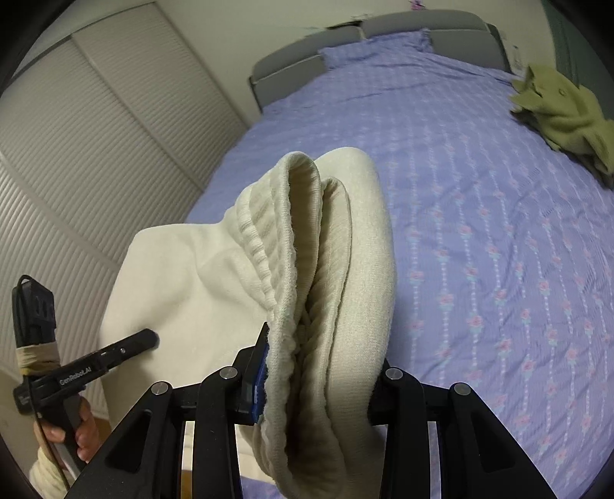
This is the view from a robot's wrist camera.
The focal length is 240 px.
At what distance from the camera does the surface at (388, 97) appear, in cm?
79.6cm
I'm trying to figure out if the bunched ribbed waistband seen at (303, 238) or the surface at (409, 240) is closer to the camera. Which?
the bunched ribbed waistband seen at (303, 238)
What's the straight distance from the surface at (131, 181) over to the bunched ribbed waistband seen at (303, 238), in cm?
162.6cm
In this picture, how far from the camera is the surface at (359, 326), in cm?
8.2cm
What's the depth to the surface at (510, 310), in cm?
27.8cm
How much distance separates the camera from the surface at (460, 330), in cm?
31.0cm
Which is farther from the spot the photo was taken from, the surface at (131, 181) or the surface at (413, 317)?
the surface at (131, 181)
